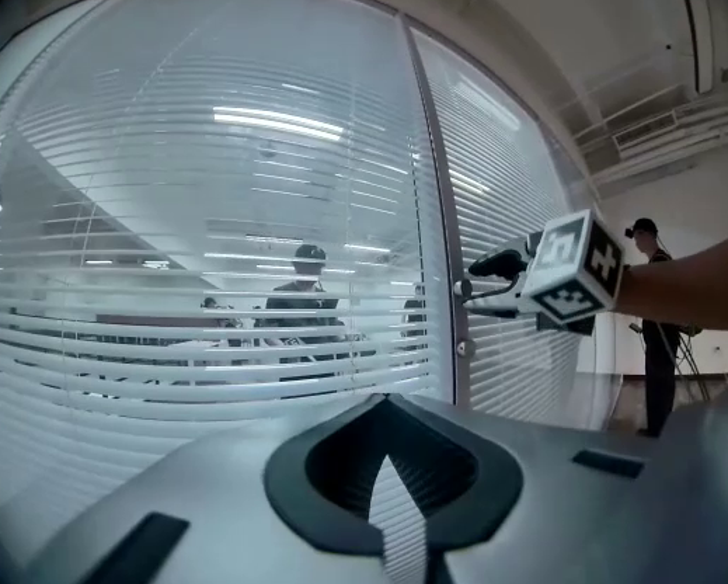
In terms of distance from the camera, by what margin does the point at (x=558, y=145) exceed the person near (x=306, y=289)? No need to be exact.
Around 737 millimetres.
is the blinds near (x=215, y=221) further away than 340 millimetres from cam
No.
Need to know if the point at (x=216, y=333) is further from the camera than the point at (x=501, y=351).
No.
how far is it the blinds near (x=215, y=221) to the person near (x=306, y=289)
No need to be exact.
Around 135 millimetres.
Looking at this photo, what's the depth of the point at (x=275, y=163)? No need to be exact.
Around 252 millimetres.
Compare the point at (x=338, y=339) with the point at (x=543, y=386): which one is closer to the camera?
The point at (x=338, y=339).
Let me know the depth of the point at (x=459, y=163). No need to be exact.
Around 404 millimetres.
